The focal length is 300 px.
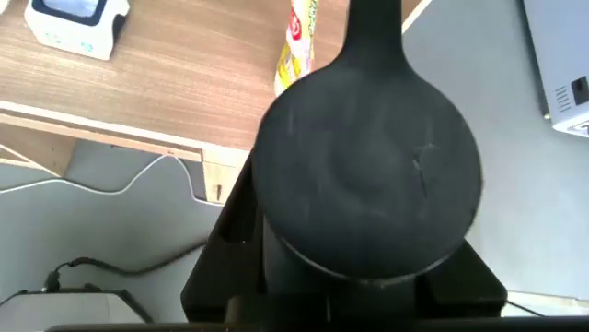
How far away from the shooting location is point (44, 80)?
1.350 feet

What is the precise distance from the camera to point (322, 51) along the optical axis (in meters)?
0.54

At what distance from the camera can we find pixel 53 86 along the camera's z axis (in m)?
0.41
